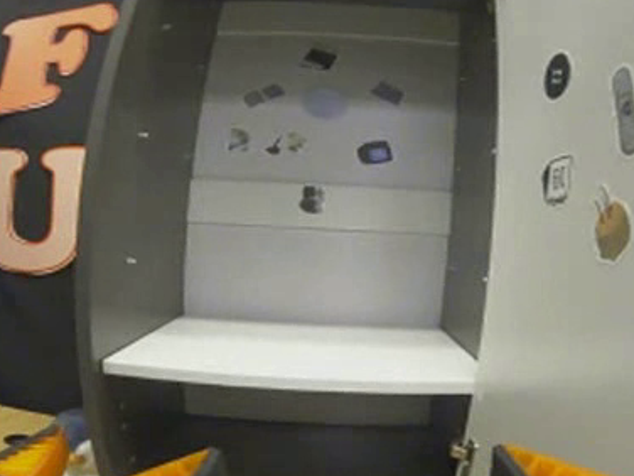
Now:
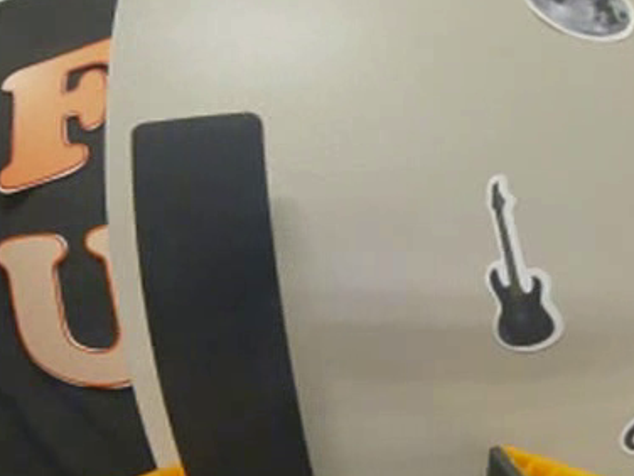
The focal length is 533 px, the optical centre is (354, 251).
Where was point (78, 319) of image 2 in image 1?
[22, 217]
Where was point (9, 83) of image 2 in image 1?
[9, 29]
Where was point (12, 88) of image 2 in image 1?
[11, 33]
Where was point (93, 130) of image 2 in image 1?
[68, 76]
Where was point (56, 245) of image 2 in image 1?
[18, 158]
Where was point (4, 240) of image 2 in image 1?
out of view
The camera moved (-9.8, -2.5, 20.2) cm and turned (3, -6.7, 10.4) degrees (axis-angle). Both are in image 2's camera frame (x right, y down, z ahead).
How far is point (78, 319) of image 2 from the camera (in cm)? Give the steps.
Match in image 1: (22, 217)
Lens distortion: too large to triangulate
Estimated depth ≈ 73.1 cm
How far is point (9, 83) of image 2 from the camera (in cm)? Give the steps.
Match in image 1: (9, 29)
Lens distortion: too large to triangulate
Estimated depth ≈ 67.8 cm
